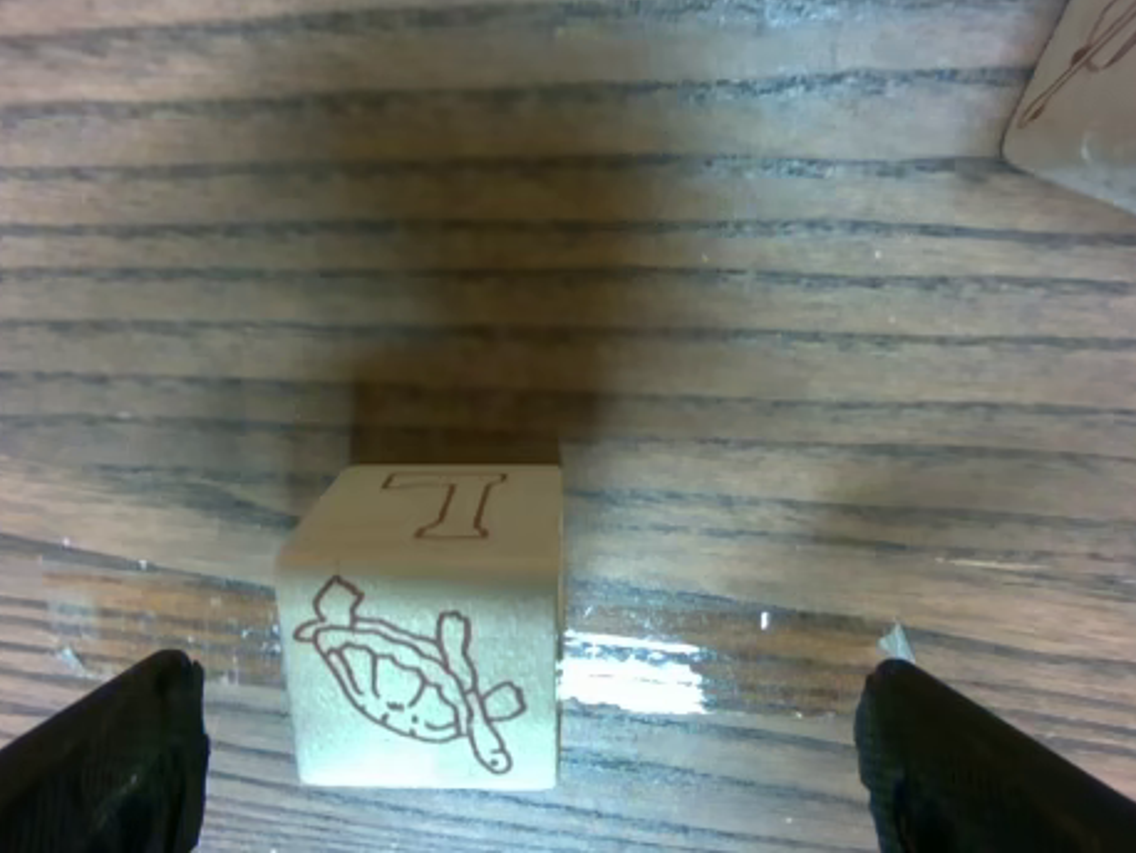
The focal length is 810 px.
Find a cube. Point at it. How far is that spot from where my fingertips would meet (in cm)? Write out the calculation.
Where the fingertips would meet: at (549, 698), depth ≈ 9.5 cm
Cube: at (422, 556), depth ≈ 7.9 cm
Ahead = object depth - fingertip depth = 7.9 - 9.5 = -1.6 cm
Right of the fingertips ≈ -1.2 cm
Down from the fingertips ≈ -2.0 cm
Total distance = √(ahead² + right² + down²) = √((-1.6)² + (-1.2)² + (-2.0)²) = 2.8 cm
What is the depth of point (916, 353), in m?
0.104
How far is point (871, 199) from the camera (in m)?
0.099
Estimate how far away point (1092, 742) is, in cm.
12.0
